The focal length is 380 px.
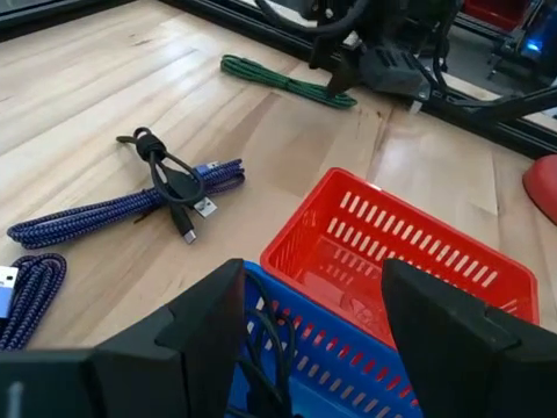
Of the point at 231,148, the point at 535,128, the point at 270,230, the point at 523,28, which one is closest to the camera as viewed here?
the point at 270,230

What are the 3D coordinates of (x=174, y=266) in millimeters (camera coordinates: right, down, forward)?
(-68, 38, 249)

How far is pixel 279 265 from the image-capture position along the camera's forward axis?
0.217 m

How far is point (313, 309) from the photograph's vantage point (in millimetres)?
185

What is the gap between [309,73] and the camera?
50.5 centimetres

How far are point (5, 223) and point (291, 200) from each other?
0.204 meters

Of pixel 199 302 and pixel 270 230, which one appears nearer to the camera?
pixel 199 302

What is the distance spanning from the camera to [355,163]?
383 millimetres

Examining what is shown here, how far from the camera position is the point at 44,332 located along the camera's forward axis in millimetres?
200

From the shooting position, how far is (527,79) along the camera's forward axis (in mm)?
3381

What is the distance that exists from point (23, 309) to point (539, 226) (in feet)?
1.465

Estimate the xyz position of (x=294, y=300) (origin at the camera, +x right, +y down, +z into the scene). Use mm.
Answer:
(8, 46, 187)

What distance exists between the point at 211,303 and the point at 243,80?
41.1cm

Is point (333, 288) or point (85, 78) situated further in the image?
point (85, 78)

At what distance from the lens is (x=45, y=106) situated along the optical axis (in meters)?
0.329

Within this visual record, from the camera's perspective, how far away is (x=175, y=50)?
45.9 centimetres

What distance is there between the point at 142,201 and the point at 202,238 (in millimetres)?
49

